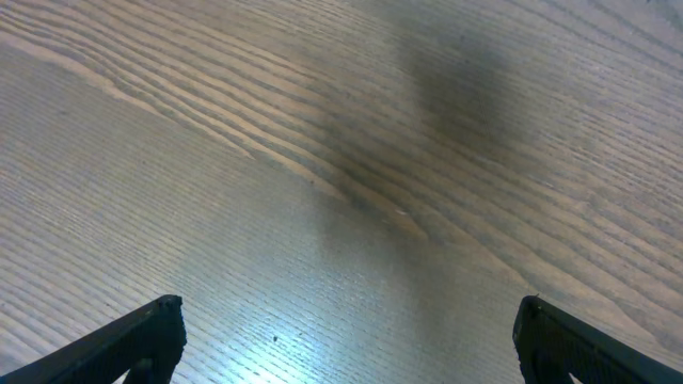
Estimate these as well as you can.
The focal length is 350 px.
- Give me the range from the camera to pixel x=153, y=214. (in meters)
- 0.247m
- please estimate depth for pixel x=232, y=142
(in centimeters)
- 25.6cm
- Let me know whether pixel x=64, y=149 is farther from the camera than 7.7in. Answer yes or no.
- yes
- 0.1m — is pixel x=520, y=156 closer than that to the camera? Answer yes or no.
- no
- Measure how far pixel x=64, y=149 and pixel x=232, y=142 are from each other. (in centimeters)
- 12.8cm
